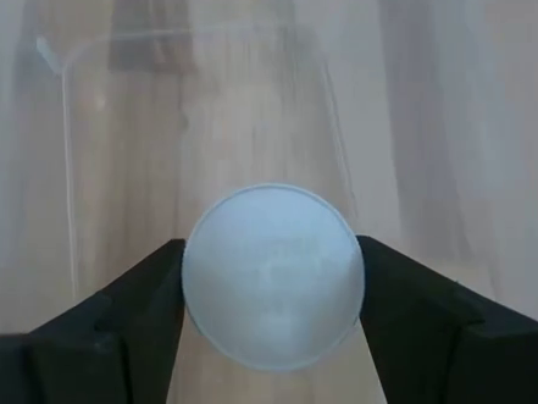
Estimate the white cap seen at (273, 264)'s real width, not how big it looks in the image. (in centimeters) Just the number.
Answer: 4.3
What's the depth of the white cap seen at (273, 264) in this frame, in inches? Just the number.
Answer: 3.7
